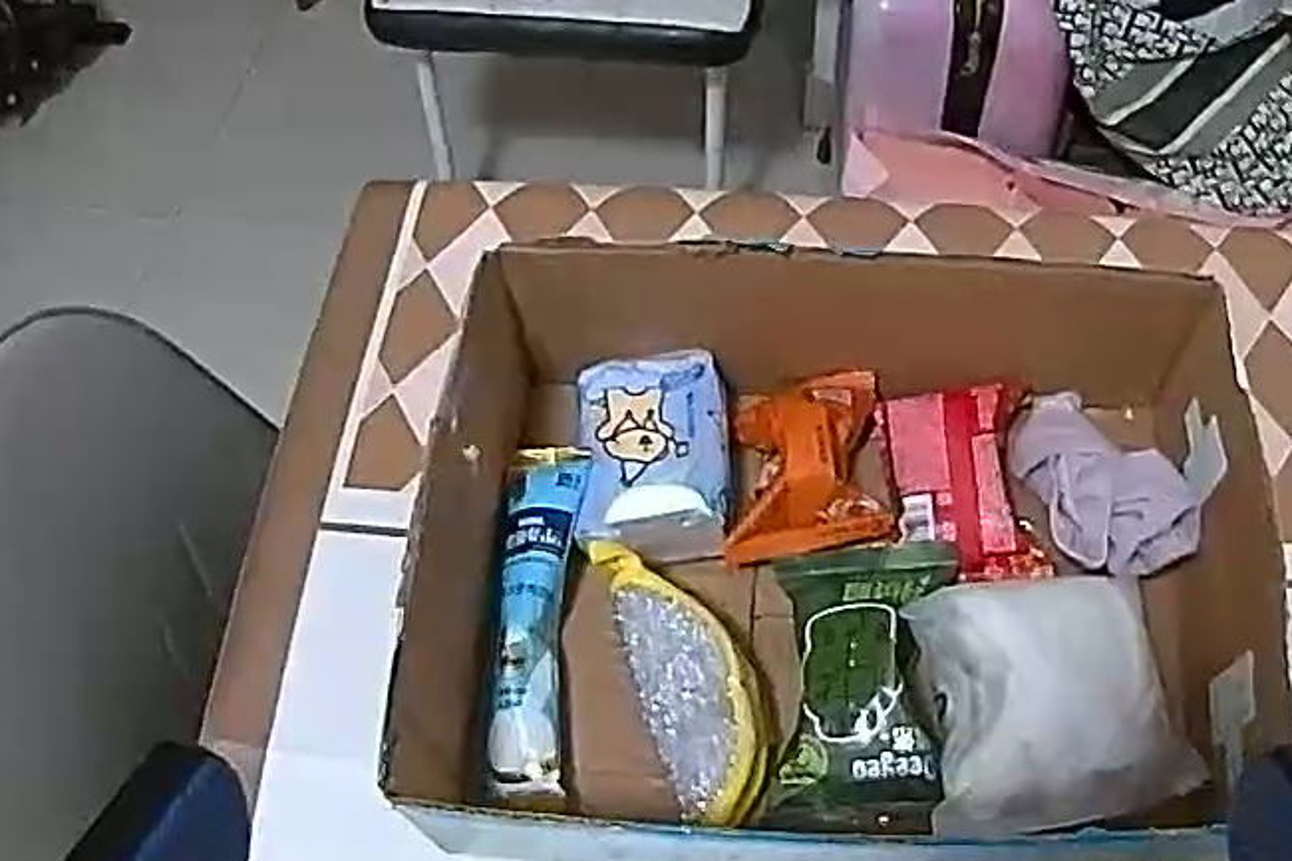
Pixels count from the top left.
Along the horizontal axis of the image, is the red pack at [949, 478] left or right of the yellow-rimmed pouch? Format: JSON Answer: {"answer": "right"}
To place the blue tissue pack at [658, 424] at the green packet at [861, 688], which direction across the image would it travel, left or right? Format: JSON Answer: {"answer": "right"}
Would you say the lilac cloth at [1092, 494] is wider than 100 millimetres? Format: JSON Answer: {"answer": false}
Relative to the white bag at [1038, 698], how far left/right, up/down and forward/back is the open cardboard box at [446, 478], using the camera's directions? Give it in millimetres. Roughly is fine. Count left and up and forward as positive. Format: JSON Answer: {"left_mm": 226, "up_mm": 81, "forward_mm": 33}
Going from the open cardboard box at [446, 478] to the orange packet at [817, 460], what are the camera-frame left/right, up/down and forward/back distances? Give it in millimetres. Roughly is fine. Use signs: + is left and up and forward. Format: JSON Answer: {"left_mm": -148, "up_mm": 5, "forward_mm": 46}
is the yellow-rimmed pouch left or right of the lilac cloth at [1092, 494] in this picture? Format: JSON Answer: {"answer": "left"}
